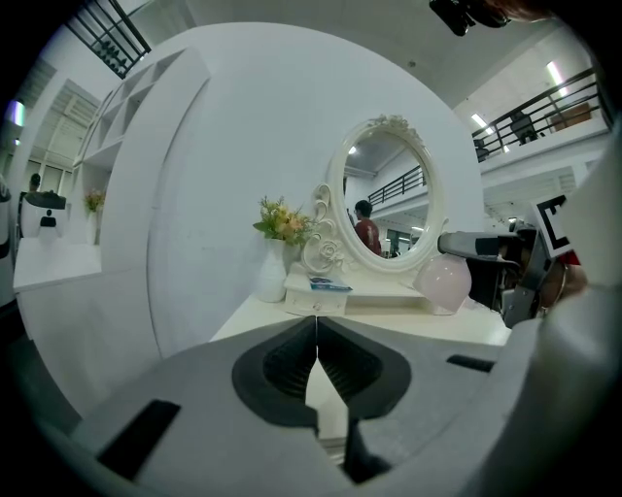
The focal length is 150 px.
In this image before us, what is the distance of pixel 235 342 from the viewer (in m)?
0.065

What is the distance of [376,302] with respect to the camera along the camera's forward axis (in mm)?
494

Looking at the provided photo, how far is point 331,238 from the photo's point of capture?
1.637ft

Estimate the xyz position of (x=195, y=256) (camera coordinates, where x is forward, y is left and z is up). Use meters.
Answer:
(0.498, 0.468, -0.039)

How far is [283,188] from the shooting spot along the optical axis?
1.660ft

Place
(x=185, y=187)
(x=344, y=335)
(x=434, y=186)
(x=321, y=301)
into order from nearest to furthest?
(x=344, y=335)
(x=321, y=301)
(x=185, y=187)
(x=434, y=186)

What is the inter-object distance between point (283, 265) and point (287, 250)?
51 mm

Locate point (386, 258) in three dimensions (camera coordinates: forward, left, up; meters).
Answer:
(0.536, -0.287, -0.045)

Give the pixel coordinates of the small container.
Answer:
(444, 283)

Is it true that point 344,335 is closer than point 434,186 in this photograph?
Yes

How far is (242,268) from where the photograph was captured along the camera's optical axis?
51.2 cm

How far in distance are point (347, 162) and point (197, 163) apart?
0.624 m

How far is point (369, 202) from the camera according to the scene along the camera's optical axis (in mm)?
543

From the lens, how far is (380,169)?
543mm

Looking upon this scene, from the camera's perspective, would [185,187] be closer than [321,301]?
No

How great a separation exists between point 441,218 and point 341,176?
1.640 ft

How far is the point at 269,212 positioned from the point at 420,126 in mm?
834

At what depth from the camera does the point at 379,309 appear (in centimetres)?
48.7
